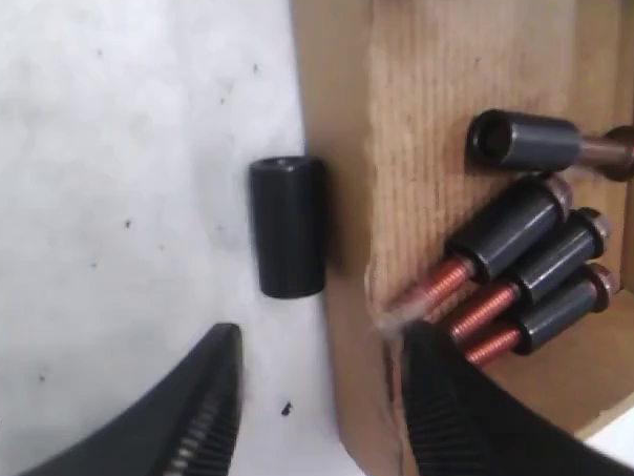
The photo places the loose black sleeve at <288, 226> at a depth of 5.2 inches.
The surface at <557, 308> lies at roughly 7.2 inches from the camera.
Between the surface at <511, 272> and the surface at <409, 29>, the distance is 3.5 inches.
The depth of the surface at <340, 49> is 4.7 inches.
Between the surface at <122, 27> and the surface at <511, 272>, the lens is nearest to the surface at <122, 27>.
